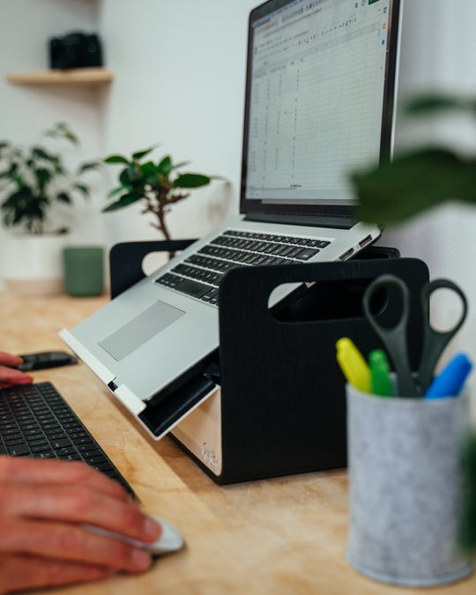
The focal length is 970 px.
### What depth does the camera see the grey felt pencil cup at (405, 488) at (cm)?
The camera is 65.0 centimeters from the grey felt pencil cup at (405, 488).

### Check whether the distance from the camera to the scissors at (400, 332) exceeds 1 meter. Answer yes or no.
No.

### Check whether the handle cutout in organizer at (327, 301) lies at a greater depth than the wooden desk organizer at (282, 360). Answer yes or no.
Yes.

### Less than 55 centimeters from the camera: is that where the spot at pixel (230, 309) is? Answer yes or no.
No.

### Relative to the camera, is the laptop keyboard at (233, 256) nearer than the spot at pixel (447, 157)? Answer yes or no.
No.

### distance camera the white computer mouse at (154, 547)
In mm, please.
Approximately 700 millimeters.

